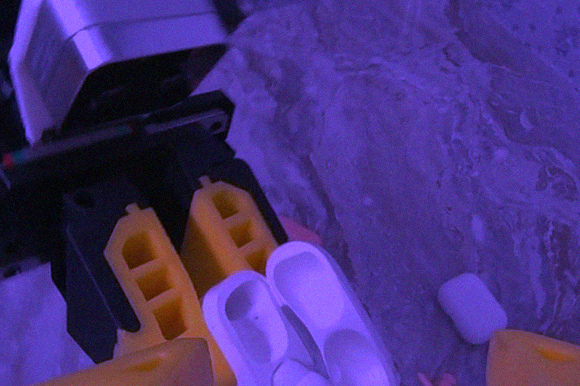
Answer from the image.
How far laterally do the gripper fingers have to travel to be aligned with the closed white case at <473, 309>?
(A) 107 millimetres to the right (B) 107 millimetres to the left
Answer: A
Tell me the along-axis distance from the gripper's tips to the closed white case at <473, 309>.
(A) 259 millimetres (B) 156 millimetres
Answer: A
